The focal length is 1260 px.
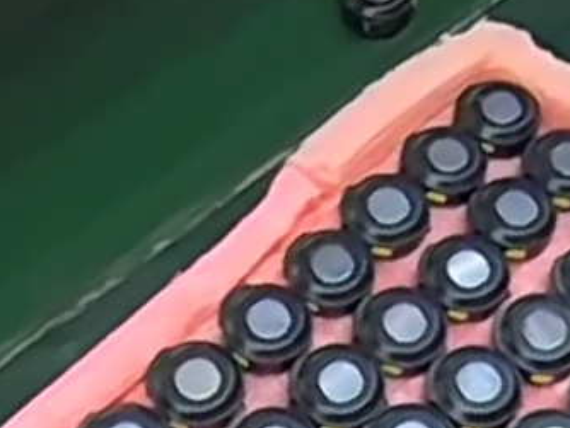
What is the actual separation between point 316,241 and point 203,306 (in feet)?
0.16

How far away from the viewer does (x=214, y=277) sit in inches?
16.53

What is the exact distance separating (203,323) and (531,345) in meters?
0.11

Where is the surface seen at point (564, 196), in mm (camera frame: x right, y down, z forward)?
(100, -6, 446)

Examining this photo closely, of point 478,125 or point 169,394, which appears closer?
point 169,394

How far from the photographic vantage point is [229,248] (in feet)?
1.40

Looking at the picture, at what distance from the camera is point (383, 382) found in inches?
15.79

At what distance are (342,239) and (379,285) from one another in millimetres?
20

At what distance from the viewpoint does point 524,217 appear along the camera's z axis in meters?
0.43

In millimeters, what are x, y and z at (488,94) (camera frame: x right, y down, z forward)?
(75, -44, 465)

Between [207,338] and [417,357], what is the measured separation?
0.07 meters

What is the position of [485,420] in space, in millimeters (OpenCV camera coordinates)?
(64, 66, 394)

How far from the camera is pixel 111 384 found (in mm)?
403

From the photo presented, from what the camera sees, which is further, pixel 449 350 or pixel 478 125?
pixel 478 125

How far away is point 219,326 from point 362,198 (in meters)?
0.07

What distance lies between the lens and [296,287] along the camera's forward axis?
0.42m

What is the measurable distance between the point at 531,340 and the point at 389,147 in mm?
92

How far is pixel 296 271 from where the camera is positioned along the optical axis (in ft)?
1.39

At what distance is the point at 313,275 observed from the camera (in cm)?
42.1

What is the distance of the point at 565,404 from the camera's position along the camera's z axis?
0.40 metres
